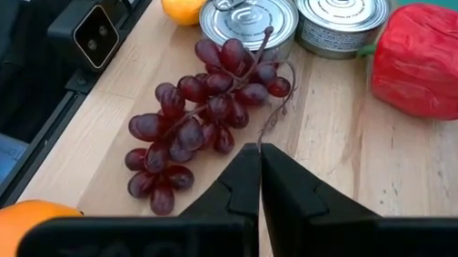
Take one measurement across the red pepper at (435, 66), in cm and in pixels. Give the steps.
Actual size: about 7.6 cm
Endpoints: (419, 116), (454, 11)
Size in pixels = sqrt((454 - 419)^2 + (116 - 11)^2) = 111 px
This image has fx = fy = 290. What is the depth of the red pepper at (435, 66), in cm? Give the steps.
Depth = focal length * actual size / size in pixels = 290 * 7.6 / 111 = 19.9 cm
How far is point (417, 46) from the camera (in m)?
0.19
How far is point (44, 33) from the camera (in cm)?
51.5
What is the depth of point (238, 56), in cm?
21.0
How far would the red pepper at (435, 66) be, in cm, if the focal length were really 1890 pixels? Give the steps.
Depth = focal length * actual size / size in pixels = 1890 * 7.6 / 111 = 129.4 cm
